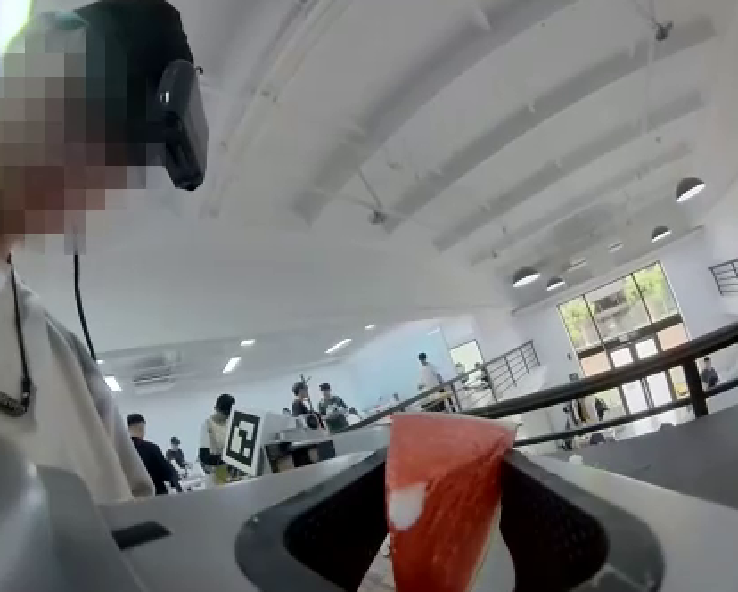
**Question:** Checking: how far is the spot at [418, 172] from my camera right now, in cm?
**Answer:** ~365.3 cm

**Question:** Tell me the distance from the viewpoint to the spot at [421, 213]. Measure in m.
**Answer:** ~4.543 m

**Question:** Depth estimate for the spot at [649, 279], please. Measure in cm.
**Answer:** ~494.7 cm

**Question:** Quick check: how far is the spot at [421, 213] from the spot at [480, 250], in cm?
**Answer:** ~226.8 cm

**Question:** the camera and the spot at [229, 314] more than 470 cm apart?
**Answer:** no

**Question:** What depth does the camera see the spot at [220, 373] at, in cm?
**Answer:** ~639.0 cm

